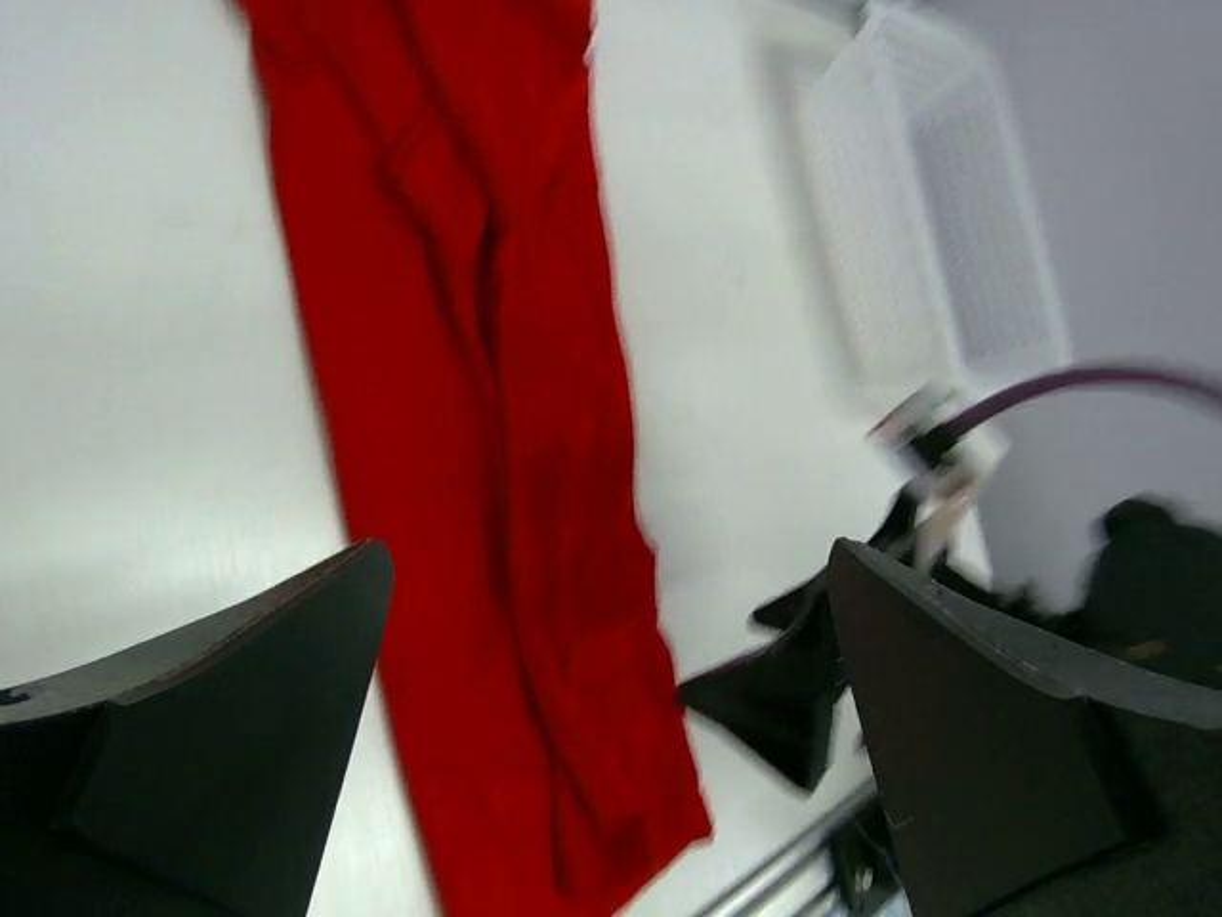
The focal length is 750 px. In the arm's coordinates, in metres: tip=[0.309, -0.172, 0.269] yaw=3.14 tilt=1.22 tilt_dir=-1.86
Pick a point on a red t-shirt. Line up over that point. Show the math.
Red t-shirt: pixel (468, 421)
Where the gripper would land: (281, 613)
Error right in the image ≈ 0.088 m
Error up in the image ≈ 0.109 m
Image right, in the arm's axes = (cos(yaw), sin(yaw)) = (cos(3.14), sin(3.14)) = (-1.000, 0.002)
Image up, in the arm's axes = (-sin(yaw), cos(yaw)) = (-0.002, -1.000)
Move = error right × image right + error up × image up = 0.088 × (-1.000, 0.002) + 0.109 × (-0.002, -1.000) = (-0.088, -0.109) m
New position = tip + move = (0.309, -0.172) + (-0.088, -0.109) = (0.221, -0.281) m
Length of the move = √((-0.088)² + (-0.109)²) = 0.140 m
Lined up before moving (within 0.02 m)? 0.140 ≥ 0.02, so no
